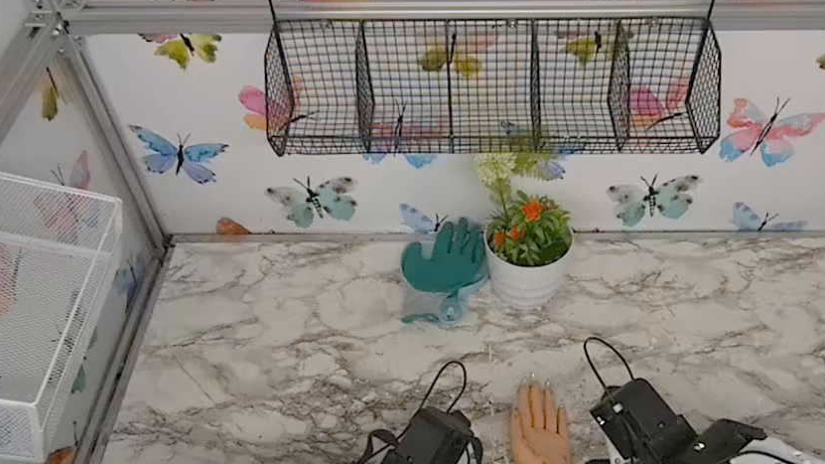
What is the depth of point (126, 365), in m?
1.14
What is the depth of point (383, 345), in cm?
110.4
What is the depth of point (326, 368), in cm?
107.5
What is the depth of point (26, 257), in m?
0.94
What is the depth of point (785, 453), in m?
0.60
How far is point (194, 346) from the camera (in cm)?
109.8
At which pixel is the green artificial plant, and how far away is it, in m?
(530, 231), 1.001 m
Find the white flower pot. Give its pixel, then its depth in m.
(521, 287), 1.098 m
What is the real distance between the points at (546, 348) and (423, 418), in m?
0.39
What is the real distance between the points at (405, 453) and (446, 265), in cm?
49.3
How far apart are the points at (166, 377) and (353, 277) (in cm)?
31.0
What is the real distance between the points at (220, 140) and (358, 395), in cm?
44.6
